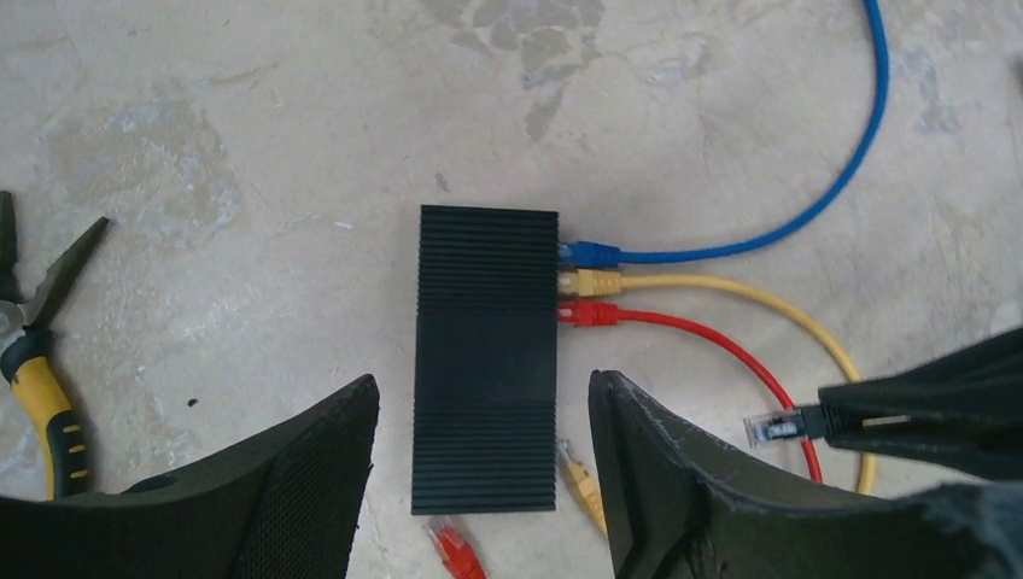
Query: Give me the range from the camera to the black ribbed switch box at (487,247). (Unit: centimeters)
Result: Somewhere near 24.0 cm.
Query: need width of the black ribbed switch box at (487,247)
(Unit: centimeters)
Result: About 6.3 cm across.
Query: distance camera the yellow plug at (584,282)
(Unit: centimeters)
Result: 25.5 cm.
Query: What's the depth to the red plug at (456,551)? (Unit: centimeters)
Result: Close to 24.3 cm.
